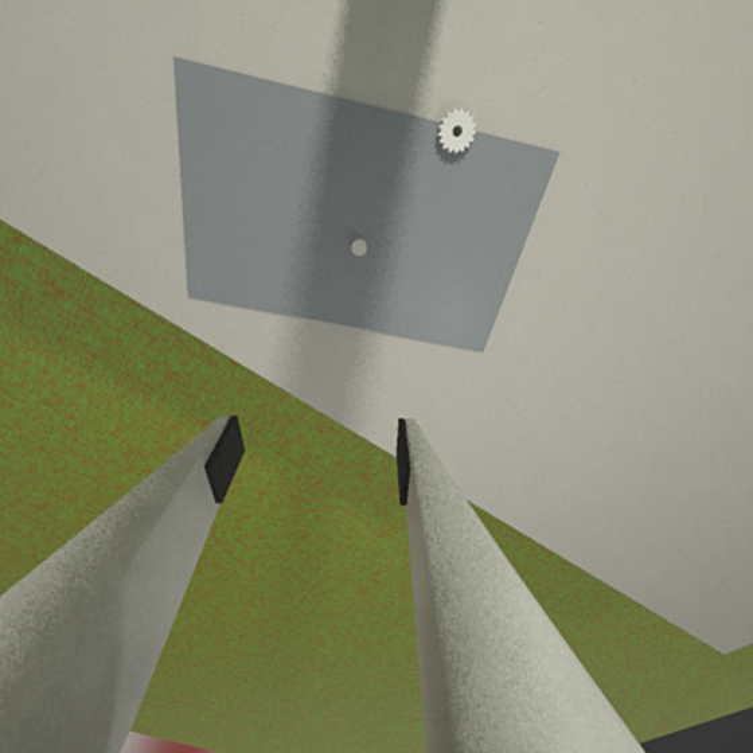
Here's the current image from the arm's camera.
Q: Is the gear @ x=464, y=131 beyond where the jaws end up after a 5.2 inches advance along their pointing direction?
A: Yes.
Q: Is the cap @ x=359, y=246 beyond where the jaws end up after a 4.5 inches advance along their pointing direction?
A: Yes.
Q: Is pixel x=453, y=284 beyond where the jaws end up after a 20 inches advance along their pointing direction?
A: No.
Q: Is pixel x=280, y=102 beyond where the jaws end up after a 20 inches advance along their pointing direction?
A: No.
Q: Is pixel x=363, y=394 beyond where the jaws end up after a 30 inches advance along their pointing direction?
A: No.
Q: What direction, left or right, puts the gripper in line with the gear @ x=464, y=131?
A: Right for the gear @ x=464, y=131.
